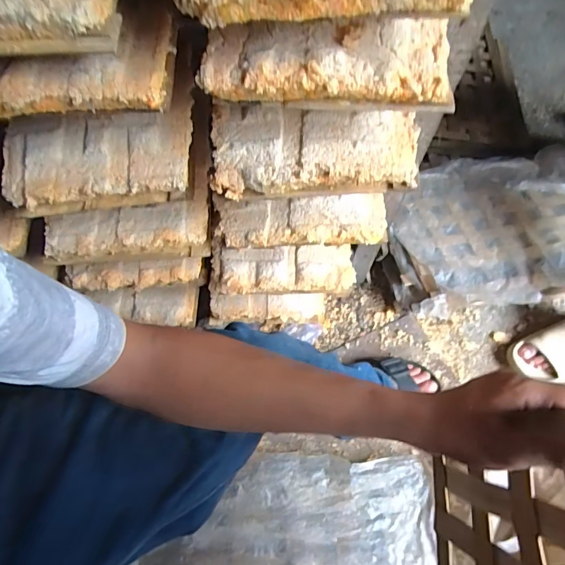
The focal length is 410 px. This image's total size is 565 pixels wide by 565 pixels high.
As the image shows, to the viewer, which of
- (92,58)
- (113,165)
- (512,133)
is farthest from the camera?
(512,133)

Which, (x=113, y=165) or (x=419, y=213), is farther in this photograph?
(x=419, y=213)

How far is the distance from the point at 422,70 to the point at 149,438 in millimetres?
417

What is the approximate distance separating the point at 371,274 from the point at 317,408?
684mm

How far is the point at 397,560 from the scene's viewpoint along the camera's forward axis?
677 millimetres

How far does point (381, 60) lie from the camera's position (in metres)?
0.358

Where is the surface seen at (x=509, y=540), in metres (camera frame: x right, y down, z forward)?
(0.198, 0.225, 0.354)

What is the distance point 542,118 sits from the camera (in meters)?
1.405

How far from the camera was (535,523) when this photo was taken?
322 mm

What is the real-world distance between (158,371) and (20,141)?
360 mm

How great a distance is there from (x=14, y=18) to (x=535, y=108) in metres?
1.593

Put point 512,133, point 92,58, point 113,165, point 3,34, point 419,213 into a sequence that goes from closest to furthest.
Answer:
point 3,34 < point 92,58 < point 113,165 < point 419,213 < point 512,133

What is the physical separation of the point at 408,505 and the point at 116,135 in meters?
0.745

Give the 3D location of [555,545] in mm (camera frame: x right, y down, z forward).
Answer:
(201, 194, 300)

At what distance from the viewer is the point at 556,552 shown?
0.298m

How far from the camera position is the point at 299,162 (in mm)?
434

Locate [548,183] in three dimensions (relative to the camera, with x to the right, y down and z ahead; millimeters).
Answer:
(674, -252, 1031)

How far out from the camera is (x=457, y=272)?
886mm

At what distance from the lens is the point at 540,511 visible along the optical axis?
1.038 feet

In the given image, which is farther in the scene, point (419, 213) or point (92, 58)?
point (419, 213)

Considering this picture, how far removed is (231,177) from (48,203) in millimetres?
229

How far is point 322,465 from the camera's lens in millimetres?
734

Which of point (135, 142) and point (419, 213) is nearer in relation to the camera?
point (135, 142)
